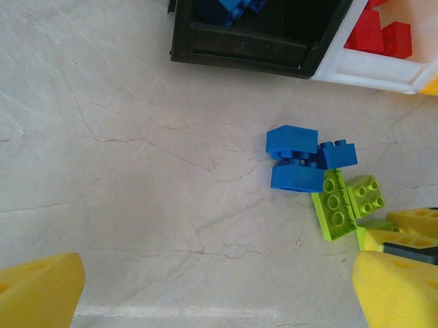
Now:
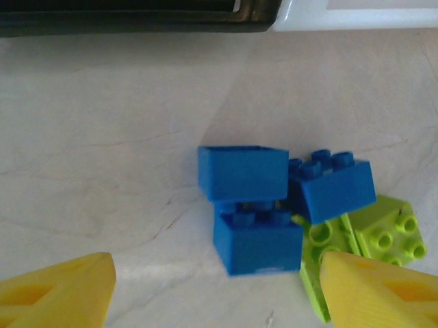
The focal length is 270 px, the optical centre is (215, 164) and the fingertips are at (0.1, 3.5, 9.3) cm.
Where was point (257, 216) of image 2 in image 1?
[300, 163]
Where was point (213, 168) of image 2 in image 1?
[281, 133]
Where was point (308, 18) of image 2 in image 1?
[327, 76]
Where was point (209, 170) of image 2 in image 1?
[278, 136]
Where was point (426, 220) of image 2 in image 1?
[385, 195]
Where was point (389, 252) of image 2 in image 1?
[364, 200]
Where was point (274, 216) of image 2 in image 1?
[309, 163]
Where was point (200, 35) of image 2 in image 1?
[276, 76]
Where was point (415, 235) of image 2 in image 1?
[377, 192]
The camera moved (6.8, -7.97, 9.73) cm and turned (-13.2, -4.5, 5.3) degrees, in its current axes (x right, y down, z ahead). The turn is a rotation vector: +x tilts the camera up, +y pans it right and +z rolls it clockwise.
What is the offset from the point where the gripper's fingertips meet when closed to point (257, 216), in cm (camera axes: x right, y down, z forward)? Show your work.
Same point in image 1: (300, 163)
Lens distortion: small
With the camera's turn undone = (300, 163) rotated by (13.2, 4.5, -5.3) degrees = (324, 89)
Disparity in y = 89 - 216 = -127 px
Pixels from centre = 89 - 164 = -75 px
Depth = (focal length · move down - pixels from centre · move ahead) / disparity = (270 · (-7.97) - (-75) · 9.73) / (-127) = (-2151.9 - (-729.75)) / (-127) = -1422.15 / (-127) = 11.2 cm
Right of the camera = (x - centre x) · depth / focal length = (257 - 215) · 11.2 / 270 = 1.7 cm
Down from the camera = (y - centre y) · depth / focal length = (216 - 164) · 11.2 / 270 = 2.2 cm
Offset = (right, down, depth) - fingertips = (1.7, 2.2, 11.2) - (0.1, 3.5, 9.3) = (1.6, -1.3, 1.9) cm
If I closed now, would that point be between the fingertips? no
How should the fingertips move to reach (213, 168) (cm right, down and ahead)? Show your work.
Same point in image 1: (281, 133)
Lens distortion: small
With the camera's turn undone = (281, 133) rotated by (13.2, 4.5, -5.3) degrees = (302, 58)
Disparity in y = 58 - 168 = -110 px
Pixels from centre = 58 - 164 = -106 px
Depth = (focal length · move down - pixels from centre · move ahead) / disparity = (270 · (-7.97) - (-106) · 9.73) / (-110) = (-2151.9 - (-1031.38)) / (-110) = -1120.52 / (-110) = 10.2 cm
Right of the camera = (x - centre x) · depth / focal length = (213 - 215) · 10.2 / 270 = -0.1 cm
Down from the camera = (y - centre y) · depth / focal length = (168 - 164) · 10.2 / 270 = 0.2 cm
Offset = (right, down, depth) - fingertips = (-0.1, 0.2, 10.2) - (0.1, 3.5, 9.3) = (-0.2, -3.3, 0.9) cm
If I closed now, would that point be between the fingertips? no
